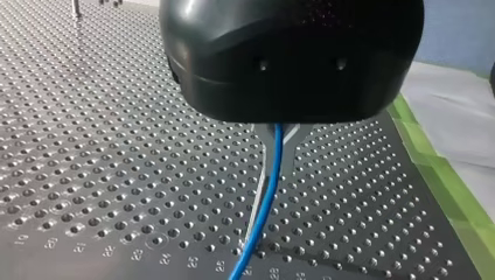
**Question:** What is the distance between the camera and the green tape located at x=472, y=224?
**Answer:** around 347 millimeters

